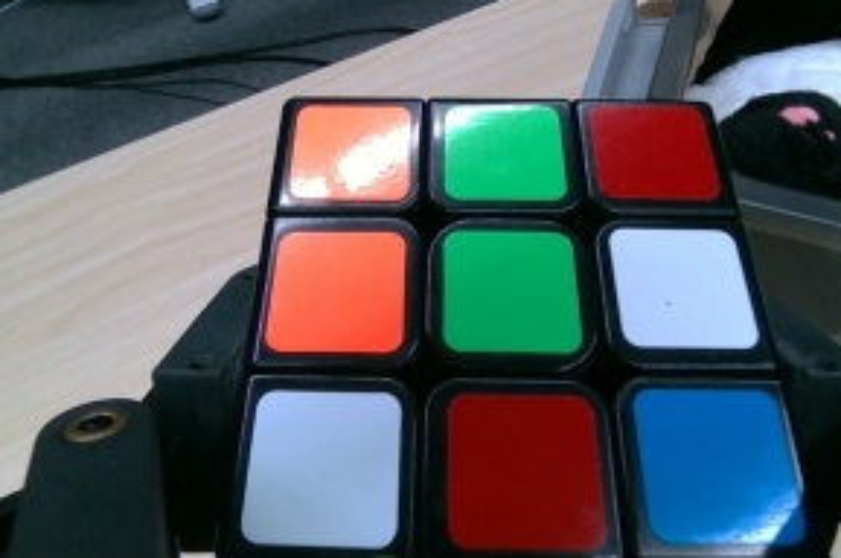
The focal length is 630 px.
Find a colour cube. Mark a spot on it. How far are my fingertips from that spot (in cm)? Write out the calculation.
Where the fingertips would meet: pixel (484, 315), depth ≈ 11.4 cm
Colour cube: pixel (519, 425), depth ≈ 7.0 cm
Forward = object depth - fingertip depth = 7.0 - 11.4 = -4.4 cm
Right of the fingertips ≈ 0.0 cm
Down from the fingertips ≈ 0.9 cm
Distance = √(forward² + right² + down²) = √((-4.4)² + 0.0² + 0.9²) = 4.5 cm
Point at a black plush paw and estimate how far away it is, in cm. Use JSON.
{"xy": [792, 138], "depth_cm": 17.5}
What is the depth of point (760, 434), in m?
0.069
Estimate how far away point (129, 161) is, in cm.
37.6
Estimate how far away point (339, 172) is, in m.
0.087
